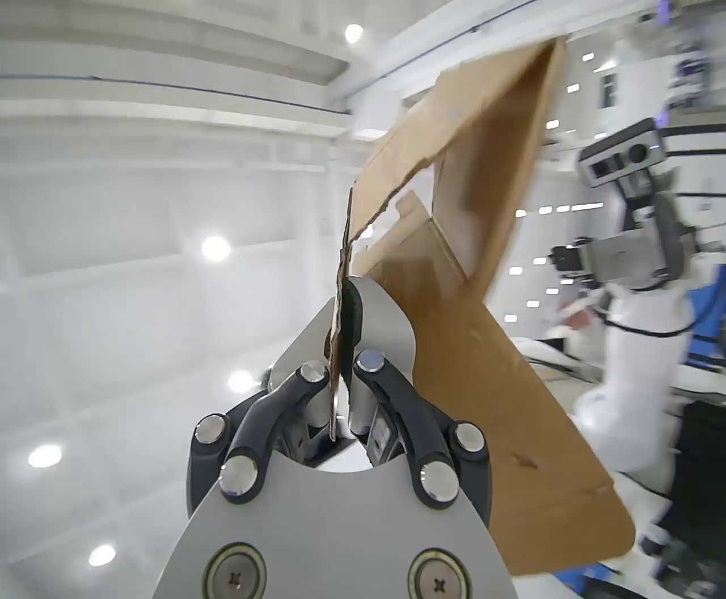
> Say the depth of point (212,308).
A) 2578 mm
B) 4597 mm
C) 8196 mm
B
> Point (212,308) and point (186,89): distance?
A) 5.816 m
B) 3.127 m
B
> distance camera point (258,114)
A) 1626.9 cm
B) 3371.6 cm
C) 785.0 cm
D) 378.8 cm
D
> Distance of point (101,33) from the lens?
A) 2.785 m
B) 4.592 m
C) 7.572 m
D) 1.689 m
A
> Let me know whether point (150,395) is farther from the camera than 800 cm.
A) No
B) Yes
A
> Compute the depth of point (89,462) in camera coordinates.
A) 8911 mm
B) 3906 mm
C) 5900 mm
B
